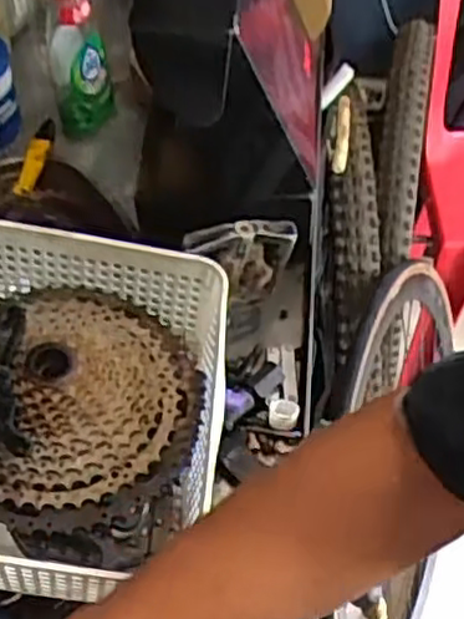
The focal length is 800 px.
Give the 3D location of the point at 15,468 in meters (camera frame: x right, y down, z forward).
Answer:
(-0.139, 0.101, 0.494)

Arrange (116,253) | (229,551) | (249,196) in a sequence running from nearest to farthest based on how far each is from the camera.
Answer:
1. (229,551)
2. (116,253)
3. (249,196)

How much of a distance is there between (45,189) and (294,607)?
556 mm

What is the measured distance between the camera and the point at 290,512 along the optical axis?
1.161 ft

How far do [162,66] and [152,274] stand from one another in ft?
0.54

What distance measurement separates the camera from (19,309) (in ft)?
1.85

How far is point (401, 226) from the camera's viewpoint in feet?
3.93

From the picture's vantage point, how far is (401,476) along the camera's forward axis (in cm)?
35.9

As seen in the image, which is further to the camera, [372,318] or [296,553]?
[372,318]

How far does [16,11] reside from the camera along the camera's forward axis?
3.343 ft

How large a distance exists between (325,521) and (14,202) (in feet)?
1.72

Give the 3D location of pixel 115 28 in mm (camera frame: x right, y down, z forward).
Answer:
(-155, -356, 1119)

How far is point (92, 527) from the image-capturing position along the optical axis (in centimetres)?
48.6

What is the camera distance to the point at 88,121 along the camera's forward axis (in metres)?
0.93

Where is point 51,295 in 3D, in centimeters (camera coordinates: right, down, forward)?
(-13.3, -0.8, 59.0)

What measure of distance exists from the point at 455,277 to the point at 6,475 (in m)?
1.06

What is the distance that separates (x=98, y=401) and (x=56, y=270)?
134 mm

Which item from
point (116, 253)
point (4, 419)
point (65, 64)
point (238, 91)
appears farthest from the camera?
point (65, 64)

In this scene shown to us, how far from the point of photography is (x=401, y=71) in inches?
50.22

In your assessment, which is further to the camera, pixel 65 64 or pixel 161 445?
pixel 65 64

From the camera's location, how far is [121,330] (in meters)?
0.57

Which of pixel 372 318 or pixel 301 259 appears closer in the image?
pixel 301 259

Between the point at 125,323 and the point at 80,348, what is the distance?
2.31 inches
